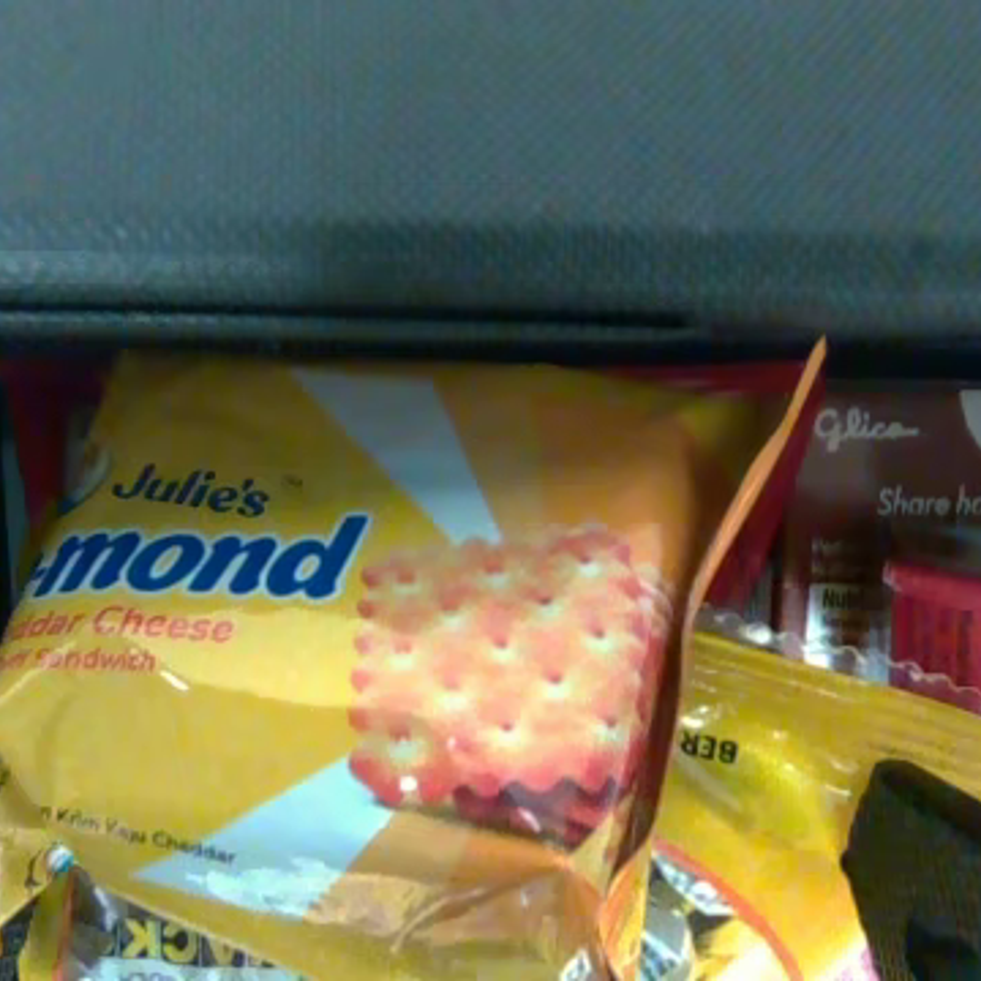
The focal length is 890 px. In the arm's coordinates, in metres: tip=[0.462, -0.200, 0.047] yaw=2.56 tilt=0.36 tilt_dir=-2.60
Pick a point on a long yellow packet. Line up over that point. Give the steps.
Long yellow packet: pixel (788, 726)
Where the gripper would land: (431, 804)
Offset right in the image ≈ 0.035 m
Offset up in the image ≈ 0.010 m
Image right, in the arm's axes = (cos(yaw), sin(yaw)) = (cos(2.56), sin(2.56)) = (-0.836, 0.549)
Image up, in the arm's axes = (-sin(yaw), cos(yaw)) = (-0.549, -0.836)
Move = offset right × image right + offset up × image up = 0.035 × (-0.836, 0.549) + 0.010 × (-0.549, -0.836) = (-0.035, 0.011) m
New position = tip + move = (0.462, -0.200) + (-0.035, 0.011) = (0.427, -0.189) m
Distance to move = √((-0.035)² + 0.011²) = 0.037 m
Lined up to begin with (within 0.02 m)? 0.037 ≥ 0.02, so no
